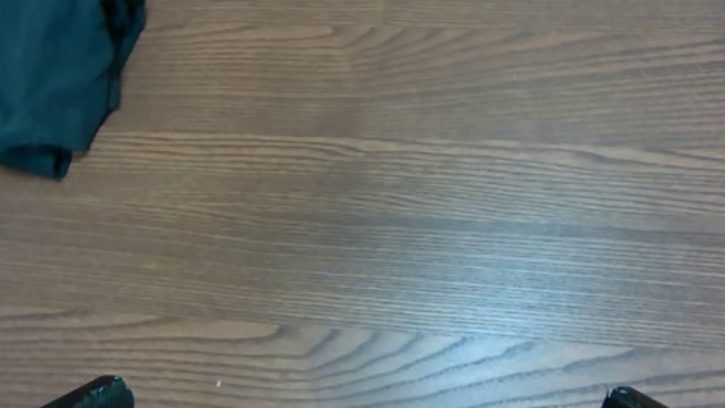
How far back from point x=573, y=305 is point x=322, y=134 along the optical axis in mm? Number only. 73
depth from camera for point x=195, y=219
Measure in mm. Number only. 401
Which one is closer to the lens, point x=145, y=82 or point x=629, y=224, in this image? point x=629, y=224
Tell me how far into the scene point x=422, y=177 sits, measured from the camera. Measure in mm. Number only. 404
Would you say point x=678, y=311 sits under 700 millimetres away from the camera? Yes.
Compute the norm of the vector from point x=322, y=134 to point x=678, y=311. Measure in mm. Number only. 306
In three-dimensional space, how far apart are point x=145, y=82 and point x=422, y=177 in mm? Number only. 271
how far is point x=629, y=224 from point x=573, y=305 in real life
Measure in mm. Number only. 81
